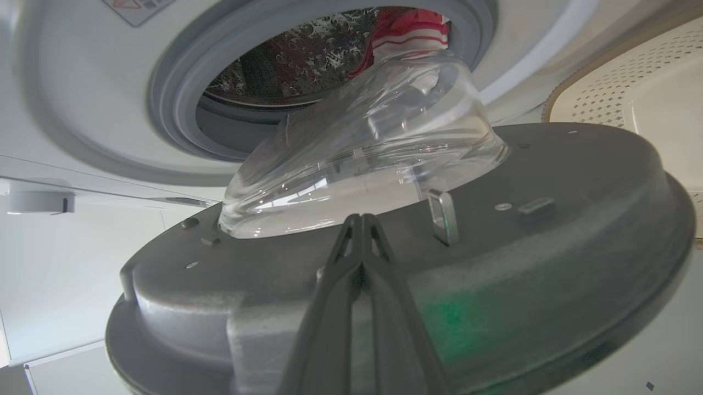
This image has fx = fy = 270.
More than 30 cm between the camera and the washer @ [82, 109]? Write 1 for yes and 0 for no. 0
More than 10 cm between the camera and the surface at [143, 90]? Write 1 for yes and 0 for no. 1
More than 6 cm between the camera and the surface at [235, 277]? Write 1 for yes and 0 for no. 1
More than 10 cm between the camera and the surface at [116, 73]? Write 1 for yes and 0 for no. 1
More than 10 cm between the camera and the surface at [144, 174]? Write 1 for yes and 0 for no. 1
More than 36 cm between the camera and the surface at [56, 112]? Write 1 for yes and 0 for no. 0
